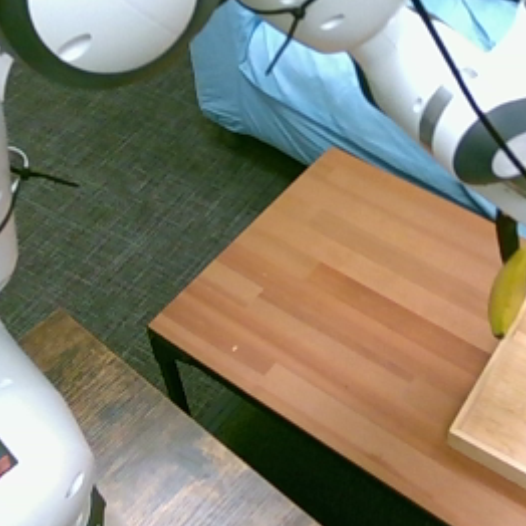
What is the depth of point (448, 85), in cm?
66.6
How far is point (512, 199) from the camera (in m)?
0.833
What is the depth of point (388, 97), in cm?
71.7
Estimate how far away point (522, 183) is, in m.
0.767
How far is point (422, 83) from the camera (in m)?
0.683
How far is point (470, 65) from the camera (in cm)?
67.3
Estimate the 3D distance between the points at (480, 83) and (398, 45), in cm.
8.5
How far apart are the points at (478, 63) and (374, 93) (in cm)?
10.4
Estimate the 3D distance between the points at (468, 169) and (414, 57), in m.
0.112
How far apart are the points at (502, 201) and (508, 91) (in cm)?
22.5
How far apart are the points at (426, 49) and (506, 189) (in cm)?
20.7
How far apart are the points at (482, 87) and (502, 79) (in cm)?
1.7
